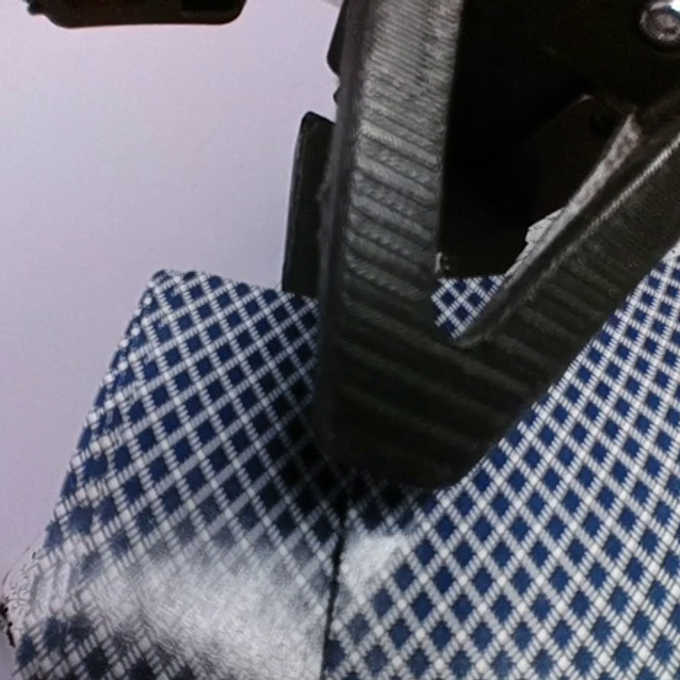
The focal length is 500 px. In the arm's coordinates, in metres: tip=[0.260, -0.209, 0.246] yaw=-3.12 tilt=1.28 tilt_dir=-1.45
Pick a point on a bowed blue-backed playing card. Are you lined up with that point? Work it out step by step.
Bowed blue-backed playing card: at (653, 538)
Where the gripper would land, going straight down: (391, 593)
Offset right in the image ≈ 0.044 m
Offset up in the image ≈ -0.016 m (measured parallel to the ground, though from here the point appears above the landing spot)
Image right, in the arm's axes = (cos(yaw), sin(yaw)) = (cos(-3.12), sin(-3.12)) = (-1.000, -0.022)
Image up, in the arm's axes = (-sin(yaw), cos(yaw)) = (0.022, -1.000)
Move = offset right × image right + offset up × image up = 0.044 × (-1.000, -0.022) + (-0.016) × (0.022, -1.000) = (-0.044, 0.015) m
Goal = tip + move = (0.260, -0.209) + (-0.044, 0.015) = (0.216, -0.194) m
Length of the move = √((-0.044)² + 0.015²) = 0.046 m
Lined up (within 0.02 m)? 0.046 ≥ 0.02, so no
